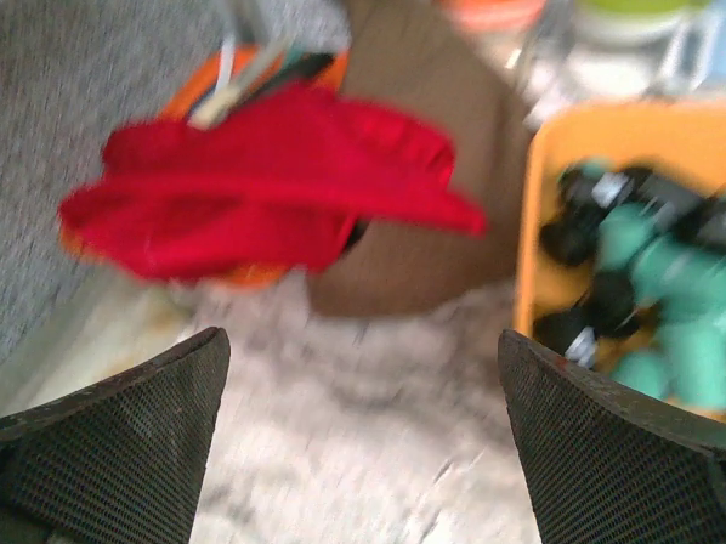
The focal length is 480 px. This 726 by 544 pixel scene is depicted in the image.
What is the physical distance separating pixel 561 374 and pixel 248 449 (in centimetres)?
22.0

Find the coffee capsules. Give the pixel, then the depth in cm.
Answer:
(670, 293), 24.8 cm

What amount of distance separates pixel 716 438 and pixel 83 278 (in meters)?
0.394

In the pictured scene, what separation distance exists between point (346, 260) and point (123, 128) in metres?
0.255

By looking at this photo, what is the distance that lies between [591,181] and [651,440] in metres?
0.254

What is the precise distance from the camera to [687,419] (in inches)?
3.06

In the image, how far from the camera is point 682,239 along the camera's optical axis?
0.824 feet

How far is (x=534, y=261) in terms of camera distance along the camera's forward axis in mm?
316

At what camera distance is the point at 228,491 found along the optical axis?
0.261 metres

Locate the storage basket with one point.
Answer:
[548, 169]

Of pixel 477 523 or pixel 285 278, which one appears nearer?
pixel 477 523

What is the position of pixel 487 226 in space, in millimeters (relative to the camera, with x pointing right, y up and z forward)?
(85, 31, 325)

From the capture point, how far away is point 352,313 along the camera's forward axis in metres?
0.300

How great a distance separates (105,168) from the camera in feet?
1.394

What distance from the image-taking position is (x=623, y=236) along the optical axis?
0.887ft

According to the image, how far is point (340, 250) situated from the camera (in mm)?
299

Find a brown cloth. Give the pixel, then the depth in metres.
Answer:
[458,128], 0.358 metres

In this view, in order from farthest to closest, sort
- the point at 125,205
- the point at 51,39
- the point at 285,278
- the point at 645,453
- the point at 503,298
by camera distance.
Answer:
1. the point at 51,39
2. the point at 285,278
3. the point at 503,298
4. the point at 125,205
5. the point at 645,453

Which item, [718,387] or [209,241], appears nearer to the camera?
[718,387]

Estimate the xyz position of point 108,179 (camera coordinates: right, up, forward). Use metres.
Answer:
(-0.151, 0.055, 0.283)
